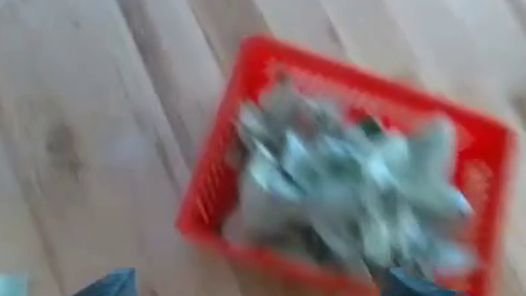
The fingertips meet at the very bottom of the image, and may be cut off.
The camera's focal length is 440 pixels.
The basket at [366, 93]: lateral and vertical shift needed to align the TCP? -> Approximately 6.9 cm to the right and 3.0 cm up.
How far ahead along the tool axis is the basket from the TCP? -> About 15.6 cm along the axis.
